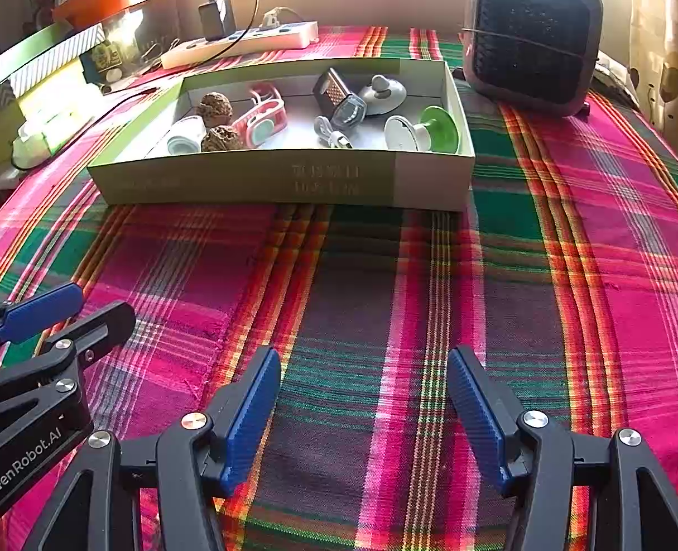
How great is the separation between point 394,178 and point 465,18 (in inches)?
8.01

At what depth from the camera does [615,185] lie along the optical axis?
177 mm

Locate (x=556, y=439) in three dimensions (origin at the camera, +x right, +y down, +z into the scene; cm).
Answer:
(4.9, 3.8, 6.0)

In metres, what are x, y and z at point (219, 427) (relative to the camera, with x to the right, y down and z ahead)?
(-0.029, 0.036, 0.072)

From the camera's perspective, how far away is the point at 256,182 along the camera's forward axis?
173mm

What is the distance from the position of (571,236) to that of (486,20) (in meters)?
0.191

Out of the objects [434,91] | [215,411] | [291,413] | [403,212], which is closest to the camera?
[215,411]

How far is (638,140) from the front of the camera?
0.218 meters

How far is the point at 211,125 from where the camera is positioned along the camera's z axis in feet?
0.783

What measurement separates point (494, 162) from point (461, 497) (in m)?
0.190

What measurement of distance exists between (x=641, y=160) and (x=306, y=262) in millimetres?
292

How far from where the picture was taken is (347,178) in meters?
0.163

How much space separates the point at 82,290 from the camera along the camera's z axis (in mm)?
163

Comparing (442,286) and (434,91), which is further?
(434,91)

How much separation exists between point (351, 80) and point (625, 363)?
0.271 metres

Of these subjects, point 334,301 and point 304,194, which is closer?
point 334,301

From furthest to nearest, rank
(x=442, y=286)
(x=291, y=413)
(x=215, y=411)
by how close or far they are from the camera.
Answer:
(x=442, y=286)
(x=291, y=413)
(x=215, y=411)

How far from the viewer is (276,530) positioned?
0.298 feet

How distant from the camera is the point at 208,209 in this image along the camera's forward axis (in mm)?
189

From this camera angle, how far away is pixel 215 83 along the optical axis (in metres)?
0.265

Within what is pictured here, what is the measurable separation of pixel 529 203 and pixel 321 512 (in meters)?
0.182

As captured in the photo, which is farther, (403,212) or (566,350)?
(403,212)

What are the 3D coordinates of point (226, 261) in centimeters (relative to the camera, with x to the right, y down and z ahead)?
(-5.6, -0.7, 16.4)
